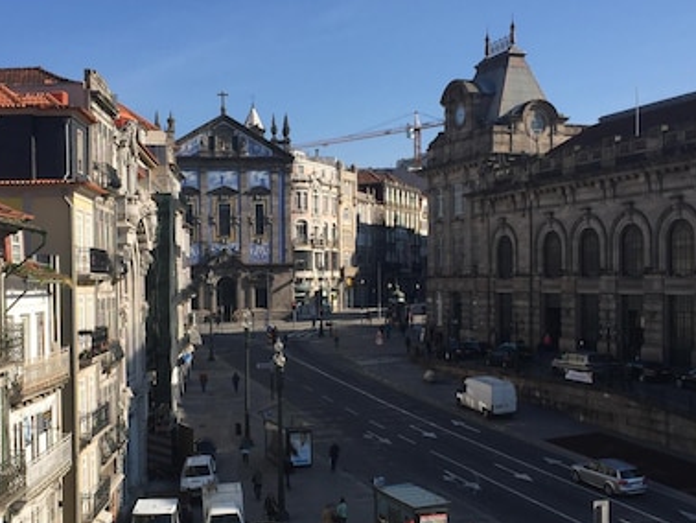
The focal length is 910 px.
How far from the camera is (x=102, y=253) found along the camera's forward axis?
27381 millimetres

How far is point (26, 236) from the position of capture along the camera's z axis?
23176 millimetres

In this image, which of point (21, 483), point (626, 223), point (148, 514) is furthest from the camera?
point (626, 223)

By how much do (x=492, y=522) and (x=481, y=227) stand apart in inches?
1658

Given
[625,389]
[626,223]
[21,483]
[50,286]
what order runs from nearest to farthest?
[21,483] < [50,286] < [625,389] < [626,223]

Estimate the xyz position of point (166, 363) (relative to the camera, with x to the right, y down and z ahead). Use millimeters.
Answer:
(-9007, 5074, 44571)

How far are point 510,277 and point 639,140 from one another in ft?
53.7

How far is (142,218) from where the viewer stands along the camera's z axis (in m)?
38.8

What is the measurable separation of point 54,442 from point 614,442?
3016cm

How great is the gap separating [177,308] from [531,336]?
27805mm

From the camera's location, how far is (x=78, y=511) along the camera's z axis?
24.2m

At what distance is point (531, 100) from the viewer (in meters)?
73.5

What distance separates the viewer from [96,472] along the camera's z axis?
89.7 feet

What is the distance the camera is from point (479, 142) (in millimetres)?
73047

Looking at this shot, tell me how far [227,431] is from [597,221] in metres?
27.9

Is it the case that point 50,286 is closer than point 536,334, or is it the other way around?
point 50,286

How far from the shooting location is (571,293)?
2462 inches

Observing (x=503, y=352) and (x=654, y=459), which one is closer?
(x=654, y=459)

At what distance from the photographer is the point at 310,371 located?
66808 mm

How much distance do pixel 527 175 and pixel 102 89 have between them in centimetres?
4318

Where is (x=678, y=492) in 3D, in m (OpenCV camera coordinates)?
(12.98, 9.11, 36.36)

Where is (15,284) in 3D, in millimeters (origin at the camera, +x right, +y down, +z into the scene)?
(-7554, 519, 20263)

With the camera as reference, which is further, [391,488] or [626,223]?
[626,223]
